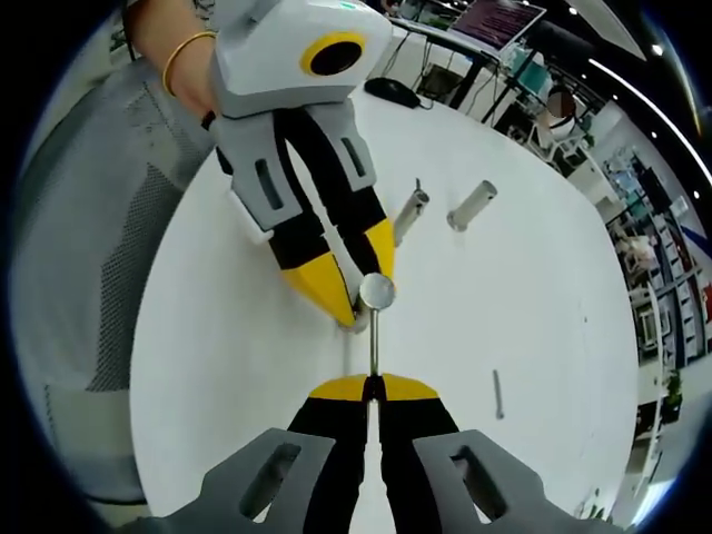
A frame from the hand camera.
Input: Under 10 cm from the camera, the point at x=217, y=188? Return JSON.
Output: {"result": false}
Input: The point at x=425, y=240 and the point at x=563, y=194: which is further from the camera? Return JSON.
Output: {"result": "point at x=563, y=194"}
Input: How far does the point at x=216, y=208 lie from the point of view of this shot, in centimeters? Return JSON.
Output: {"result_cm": 18.0}
